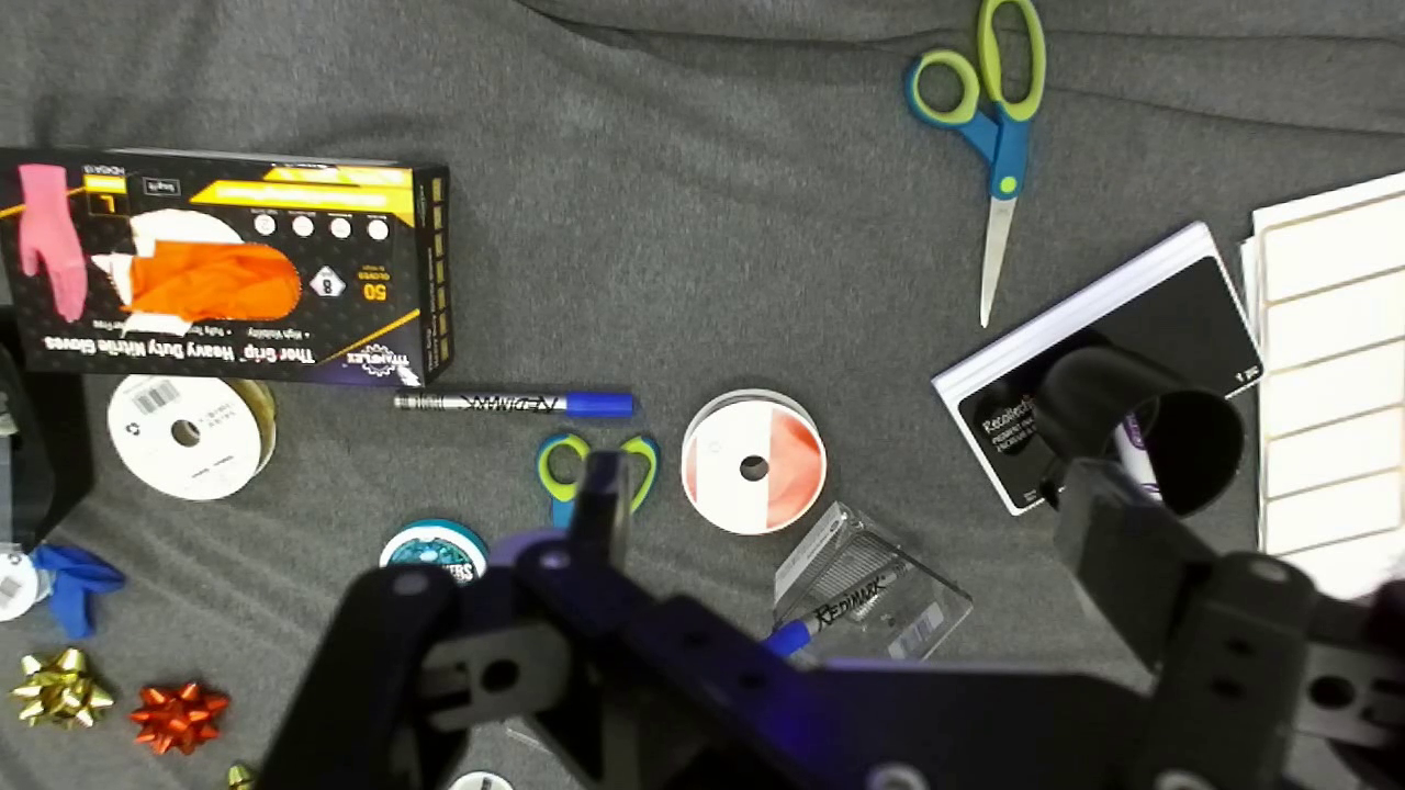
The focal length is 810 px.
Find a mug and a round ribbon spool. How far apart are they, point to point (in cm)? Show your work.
Mug: at (1098, 399), depth ≈ 48.6 cm
Round ribbon spool: at (779, 466), depth ≈ 56.2 cm
Gap across the image ≈ 19.0 cm
Depth gap = 56.2 - 48.6 = 7.6 cm
Distance = √(gap across the image² + depth gap²) = √(19.0² + 7.6²) = 20.5 cm
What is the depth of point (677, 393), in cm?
56.8
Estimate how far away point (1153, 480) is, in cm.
50.0
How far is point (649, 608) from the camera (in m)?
0.10
